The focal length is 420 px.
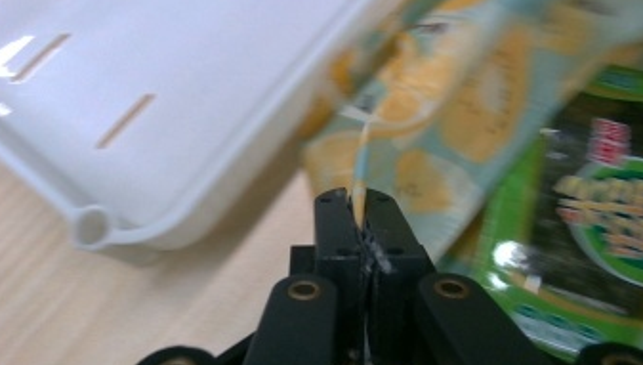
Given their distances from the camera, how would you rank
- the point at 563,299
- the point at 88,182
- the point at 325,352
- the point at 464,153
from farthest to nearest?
the point at 88,182 > the point at 464,153 > the point at 563,299 > the point at 325,352

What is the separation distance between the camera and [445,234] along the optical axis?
15.2cm

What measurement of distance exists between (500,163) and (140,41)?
183 mm

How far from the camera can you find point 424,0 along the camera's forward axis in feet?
0.610

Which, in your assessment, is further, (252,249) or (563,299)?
(252,249)

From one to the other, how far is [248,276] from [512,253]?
102 millimetres

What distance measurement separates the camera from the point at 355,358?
81mm

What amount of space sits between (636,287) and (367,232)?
0.328 ft

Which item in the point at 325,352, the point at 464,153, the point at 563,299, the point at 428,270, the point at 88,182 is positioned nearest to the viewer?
the point at 325,352

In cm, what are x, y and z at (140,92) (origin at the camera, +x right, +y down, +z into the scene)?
(-8.8, -4.4, 20.2)

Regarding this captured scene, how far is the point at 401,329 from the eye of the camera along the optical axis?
78 mm

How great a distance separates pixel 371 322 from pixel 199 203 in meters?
0.085

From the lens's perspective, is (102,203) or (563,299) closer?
(563,299)

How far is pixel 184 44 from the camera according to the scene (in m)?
0.212

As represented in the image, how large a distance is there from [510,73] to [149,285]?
170 mm

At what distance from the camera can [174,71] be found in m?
0.206

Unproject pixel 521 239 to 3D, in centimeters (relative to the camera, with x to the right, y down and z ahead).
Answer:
(7.3, 2.1, 15.0)

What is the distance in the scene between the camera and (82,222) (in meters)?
0.140

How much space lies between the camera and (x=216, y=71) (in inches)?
8.08

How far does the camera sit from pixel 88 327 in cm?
16.5

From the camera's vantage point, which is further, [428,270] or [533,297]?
[533,297]

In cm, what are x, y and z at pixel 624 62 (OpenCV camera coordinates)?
(12.5, -4.9, 17.1)

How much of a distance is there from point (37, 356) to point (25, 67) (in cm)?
14.0
